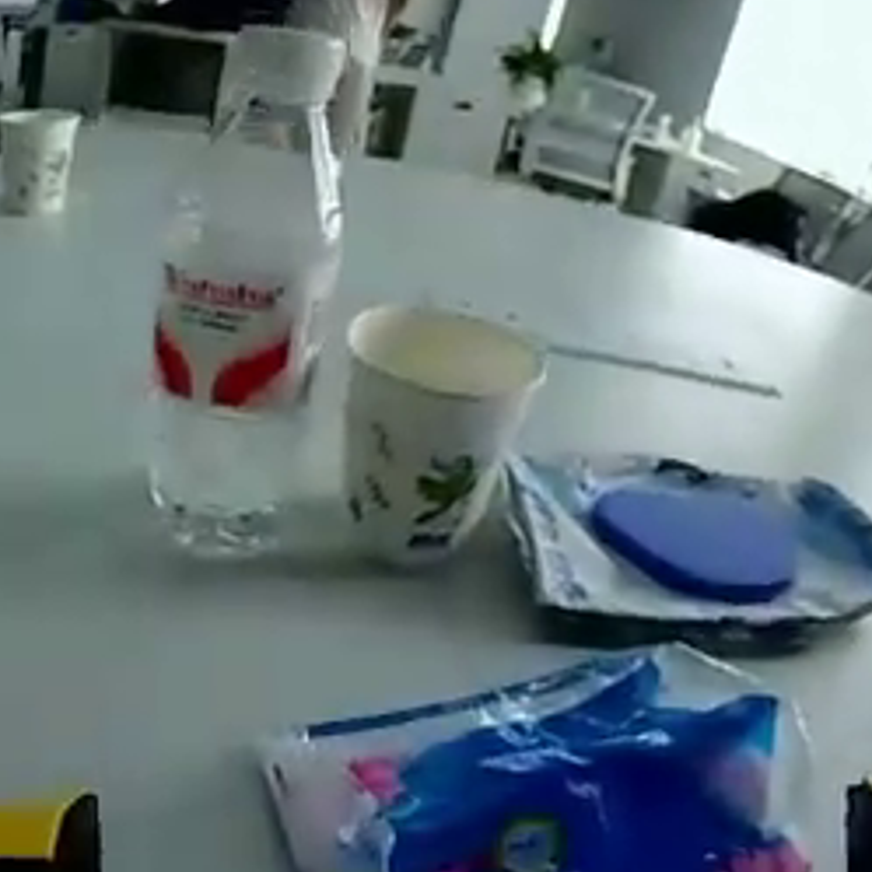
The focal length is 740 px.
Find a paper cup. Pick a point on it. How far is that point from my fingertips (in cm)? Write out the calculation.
Where the fingertips would meet: at (435, 770), depth ≈ 12.4 cm
Paper cup: at (428, 436), depth ≈ 23.3 cm
Ahead = object depth - fingertip depth = 23.3 - 12.4 = 10.9 cm
Right of the fingertips ≈ -0.4 cm
Down from the fingertips ≈ -6.6 cm
Distance = √(ahead² + right² + down²) = √(10.9² + (-0.4)² + (-6.6)²) = 12.7 cm
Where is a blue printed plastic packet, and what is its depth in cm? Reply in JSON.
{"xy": [530, 856], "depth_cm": 16.2}
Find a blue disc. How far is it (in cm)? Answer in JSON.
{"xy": [709, 541], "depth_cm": 31.8}
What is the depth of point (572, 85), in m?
2.845
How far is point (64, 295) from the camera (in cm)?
39.9
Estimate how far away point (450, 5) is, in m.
4.779
